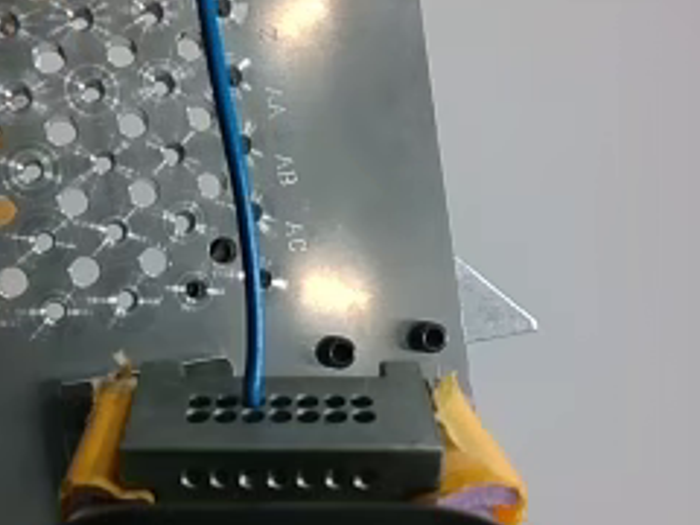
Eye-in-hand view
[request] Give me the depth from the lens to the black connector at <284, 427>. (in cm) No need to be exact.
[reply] 11cm from the camera.
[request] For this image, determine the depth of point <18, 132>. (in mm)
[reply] 236mm or so.
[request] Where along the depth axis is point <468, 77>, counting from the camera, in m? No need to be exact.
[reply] It's roughly 0.30m from the lens.
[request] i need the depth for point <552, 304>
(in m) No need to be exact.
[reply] Around 0.31m.
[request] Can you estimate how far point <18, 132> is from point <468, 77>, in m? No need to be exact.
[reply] It's about 0.15m.
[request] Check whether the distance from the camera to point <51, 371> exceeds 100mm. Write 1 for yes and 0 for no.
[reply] 1
